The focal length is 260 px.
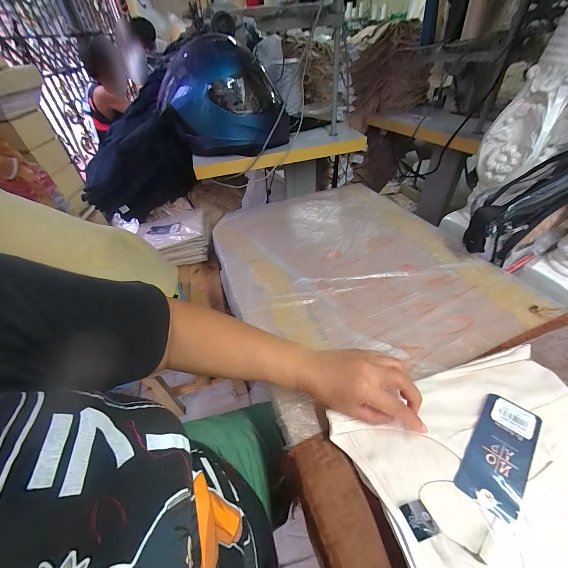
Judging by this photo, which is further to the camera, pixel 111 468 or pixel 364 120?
pixel 364 120

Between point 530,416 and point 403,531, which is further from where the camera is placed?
point 530,416

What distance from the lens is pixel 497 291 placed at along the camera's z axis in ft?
1.520

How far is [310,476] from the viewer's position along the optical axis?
28.5 centimetres

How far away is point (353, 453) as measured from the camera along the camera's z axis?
28.5 centimetres

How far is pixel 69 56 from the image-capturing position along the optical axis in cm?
190.9

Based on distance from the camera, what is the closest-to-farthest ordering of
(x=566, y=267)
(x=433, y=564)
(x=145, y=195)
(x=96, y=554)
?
1. (x=96, y=554)
2. (x=433, y=564)
3. (x=566, y=267)
4. (x=145, y=195)

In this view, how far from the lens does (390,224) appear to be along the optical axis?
2.041 feet

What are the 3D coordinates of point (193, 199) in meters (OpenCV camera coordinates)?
(-0.348, -0.326, 1.003)

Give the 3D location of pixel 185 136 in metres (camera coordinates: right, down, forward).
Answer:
(-0.273, -0.411, 0.724)

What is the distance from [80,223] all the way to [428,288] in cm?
72.0

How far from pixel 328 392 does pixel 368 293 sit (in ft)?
0.799

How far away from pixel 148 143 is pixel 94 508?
38.70 inches

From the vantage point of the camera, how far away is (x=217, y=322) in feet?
1.020

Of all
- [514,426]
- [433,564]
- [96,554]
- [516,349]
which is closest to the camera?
[96,554]

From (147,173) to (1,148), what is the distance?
0.871 m

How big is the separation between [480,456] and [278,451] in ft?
0.964

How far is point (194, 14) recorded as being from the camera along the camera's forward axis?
2.275ft

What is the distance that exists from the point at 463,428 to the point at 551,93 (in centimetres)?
55.6

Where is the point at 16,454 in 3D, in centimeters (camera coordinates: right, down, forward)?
(-13.4, 8.5, 13.0)

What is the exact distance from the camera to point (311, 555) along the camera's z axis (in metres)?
0.720

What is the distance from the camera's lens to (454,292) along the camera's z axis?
46.9cm

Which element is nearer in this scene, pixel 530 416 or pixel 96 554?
pixel 96 554
